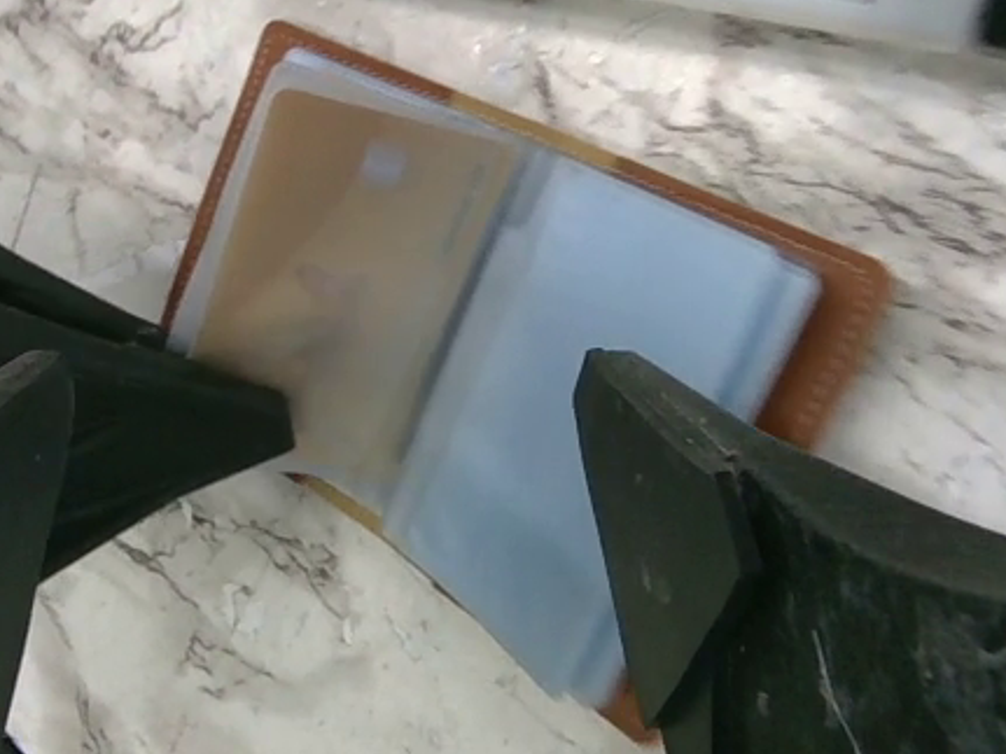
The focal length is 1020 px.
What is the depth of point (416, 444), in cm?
22.4
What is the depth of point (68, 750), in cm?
29.1
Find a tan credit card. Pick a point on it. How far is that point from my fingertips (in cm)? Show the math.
Where the fingertips would meet: pixel (325, 372), depth: about 14.9 cm
Tan credit card: pixel (374, 187), depth: about 21.7 cm
Forward = object depth - fingertip depth = 21.7 - 14.9 = 6.8 cm
Right of the fingertips: about 0.7 cm
Down from the fingertips: about -3.1 cm
Distance = sqrt(forward^2 + right^2 + down^2) = sqrt(6.8^2 + 0.7^2 + (-3.1)^2) = 7.5 cm
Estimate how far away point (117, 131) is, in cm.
29.0
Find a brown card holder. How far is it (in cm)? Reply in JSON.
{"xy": [855, 285], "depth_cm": 19.0}
